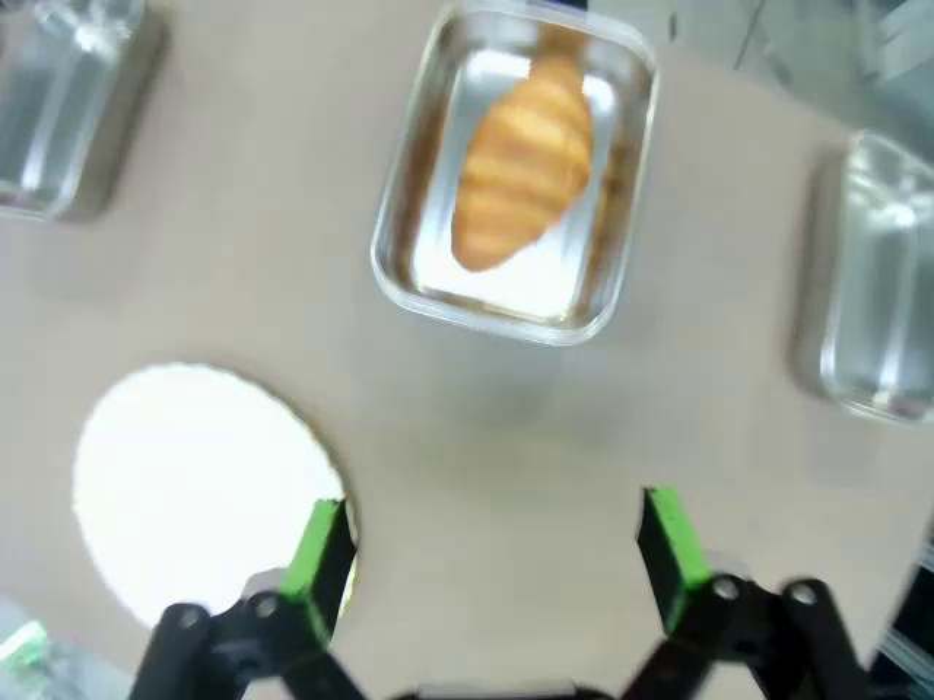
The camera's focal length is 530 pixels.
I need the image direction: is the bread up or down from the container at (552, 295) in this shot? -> up
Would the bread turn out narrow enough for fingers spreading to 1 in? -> No
